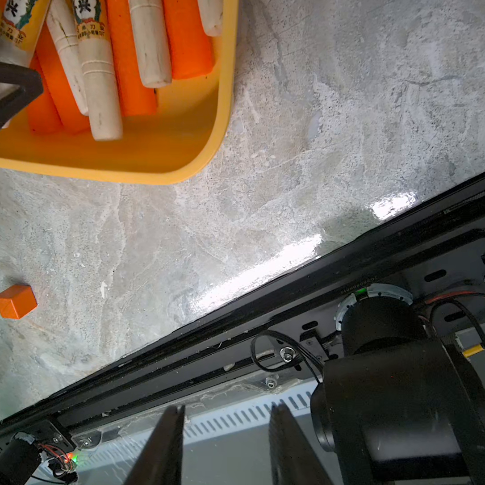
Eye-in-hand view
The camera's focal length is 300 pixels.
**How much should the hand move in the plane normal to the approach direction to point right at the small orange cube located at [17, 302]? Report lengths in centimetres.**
It's 25.3 cm to the left and 13.1 cm down in the gripper's frame.

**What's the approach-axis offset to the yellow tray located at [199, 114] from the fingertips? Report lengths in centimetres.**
20.6 cm forward.

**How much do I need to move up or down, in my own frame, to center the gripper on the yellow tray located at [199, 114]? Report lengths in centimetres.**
Around 7.0 cm up, I think.

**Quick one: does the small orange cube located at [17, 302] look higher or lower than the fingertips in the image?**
In the image, the small orange cube located at [17, 302] appears higher than the fingertips.

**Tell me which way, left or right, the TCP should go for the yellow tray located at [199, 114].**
The yellow tray located at [199, 114]? left.

